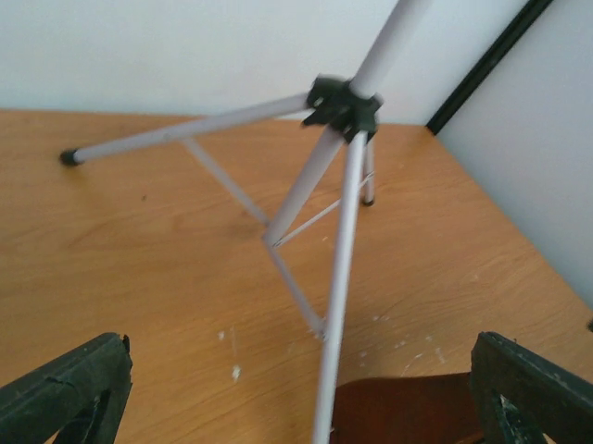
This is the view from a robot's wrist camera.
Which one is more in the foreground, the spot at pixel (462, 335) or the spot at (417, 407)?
the spot at (417, 407)

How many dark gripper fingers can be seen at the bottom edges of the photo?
Two

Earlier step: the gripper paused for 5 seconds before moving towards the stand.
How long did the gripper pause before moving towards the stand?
5 seconds

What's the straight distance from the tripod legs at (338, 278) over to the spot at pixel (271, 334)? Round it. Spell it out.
fifteen centimetres

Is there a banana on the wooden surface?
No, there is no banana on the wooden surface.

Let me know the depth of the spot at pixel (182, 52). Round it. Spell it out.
forty-eight centimetres

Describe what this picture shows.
A pale metal tripod stand with a black joint stands on a brown wooden surface near a white wall, with two dark gripper fingers at the bottom edges and a dark reddish-brown object between them.

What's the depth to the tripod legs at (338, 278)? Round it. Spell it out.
twenty-seven centimetres

